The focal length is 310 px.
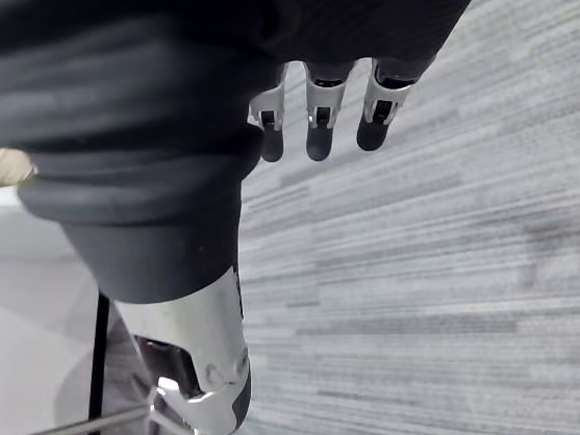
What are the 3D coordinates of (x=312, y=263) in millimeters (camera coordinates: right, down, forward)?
(53, 105, 721)

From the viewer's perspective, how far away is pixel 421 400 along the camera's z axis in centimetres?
53.8

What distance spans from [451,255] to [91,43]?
1.953ft

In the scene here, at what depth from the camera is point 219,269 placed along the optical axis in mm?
67

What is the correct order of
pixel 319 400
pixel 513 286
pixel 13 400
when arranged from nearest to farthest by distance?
pixel 513 286
pixel 319 400
pixel 13 400

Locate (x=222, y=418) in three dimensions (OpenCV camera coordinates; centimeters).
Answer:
(-1.8, 5.5, 8.4)

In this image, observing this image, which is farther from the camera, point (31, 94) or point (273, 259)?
point (273, 259)

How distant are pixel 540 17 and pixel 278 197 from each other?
1.960ft

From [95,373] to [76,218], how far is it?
151.0 cm

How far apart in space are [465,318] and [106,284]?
577mm

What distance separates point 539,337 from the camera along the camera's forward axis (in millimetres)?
458

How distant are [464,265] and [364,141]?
0.444 meters

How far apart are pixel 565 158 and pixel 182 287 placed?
601 millimetres

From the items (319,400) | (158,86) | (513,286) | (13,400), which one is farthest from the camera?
(13,400)

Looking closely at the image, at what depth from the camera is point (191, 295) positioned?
6.5 centimetres

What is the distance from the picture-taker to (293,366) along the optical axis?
71.1cm

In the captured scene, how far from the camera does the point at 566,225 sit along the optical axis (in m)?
0.460

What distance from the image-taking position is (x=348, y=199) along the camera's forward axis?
0.691 meters

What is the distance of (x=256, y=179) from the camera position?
2.919 ft

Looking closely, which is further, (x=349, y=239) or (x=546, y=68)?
(x=349, y=239)

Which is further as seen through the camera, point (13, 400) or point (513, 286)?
point (13, 400)

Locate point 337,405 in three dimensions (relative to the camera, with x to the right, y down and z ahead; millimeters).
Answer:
(96, 377, 630)

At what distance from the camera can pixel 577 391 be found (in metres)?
0.422
